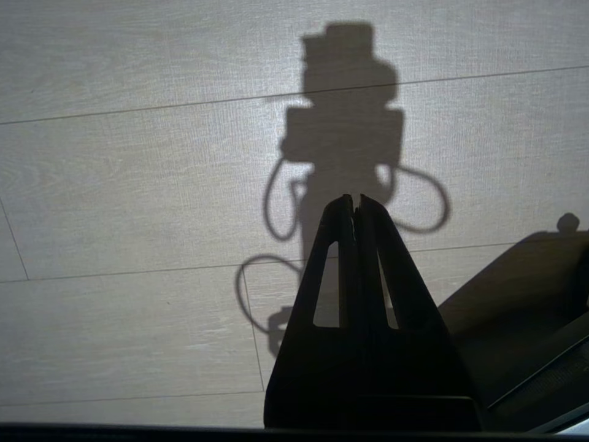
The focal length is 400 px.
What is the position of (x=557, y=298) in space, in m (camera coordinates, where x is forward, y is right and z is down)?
(0.483, 0.335, 0.099)

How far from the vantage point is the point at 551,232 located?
465 millimetres

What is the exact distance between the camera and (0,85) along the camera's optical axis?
46.8 cm

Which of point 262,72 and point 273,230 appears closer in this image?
point 262,72

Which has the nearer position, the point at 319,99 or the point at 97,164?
the point at 319,99

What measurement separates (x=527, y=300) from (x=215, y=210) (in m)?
0.41

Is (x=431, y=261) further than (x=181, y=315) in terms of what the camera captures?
No

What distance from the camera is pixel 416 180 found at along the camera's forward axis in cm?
46.0

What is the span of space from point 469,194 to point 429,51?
16.7cm

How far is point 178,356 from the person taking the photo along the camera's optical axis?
1.844ft

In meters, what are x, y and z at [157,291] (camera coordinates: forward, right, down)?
(0.532, -0.179, 0.093)

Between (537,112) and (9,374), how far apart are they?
784 mm

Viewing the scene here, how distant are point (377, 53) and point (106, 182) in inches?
13.70

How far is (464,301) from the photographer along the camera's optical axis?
1.642ft

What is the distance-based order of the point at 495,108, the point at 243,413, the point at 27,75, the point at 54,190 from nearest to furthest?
1. the point at 495,108
2. the point at 27,75
3. the point at 54,190
4. the point at 243,413

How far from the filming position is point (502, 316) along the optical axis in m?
0.50

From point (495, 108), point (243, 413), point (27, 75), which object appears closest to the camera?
point (495, 108)

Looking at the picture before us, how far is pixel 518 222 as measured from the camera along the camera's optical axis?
18.28 inches

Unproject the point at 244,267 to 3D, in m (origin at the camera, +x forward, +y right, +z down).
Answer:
(0.511, -0.062, 0.059)

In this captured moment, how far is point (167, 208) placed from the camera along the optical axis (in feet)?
1.62

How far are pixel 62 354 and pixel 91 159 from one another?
0.29m

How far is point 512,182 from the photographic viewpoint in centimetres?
45.1

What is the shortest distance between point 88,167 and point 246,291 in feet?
0.79
